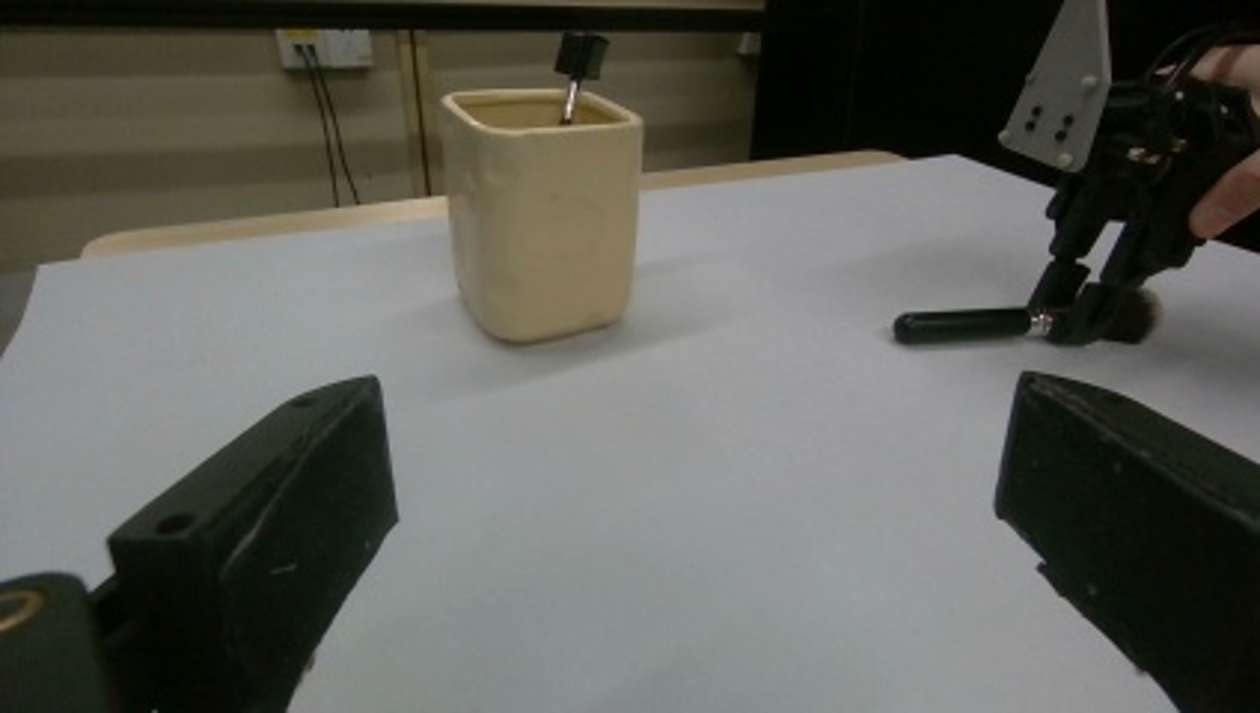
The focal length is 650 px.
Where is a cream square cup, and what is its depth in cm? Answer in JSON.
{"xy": [539, 173], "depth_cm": 28.0}
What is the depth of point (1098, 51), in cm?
29.0
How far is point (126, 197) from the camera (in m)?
1.201
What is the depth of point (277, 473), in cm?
6.8
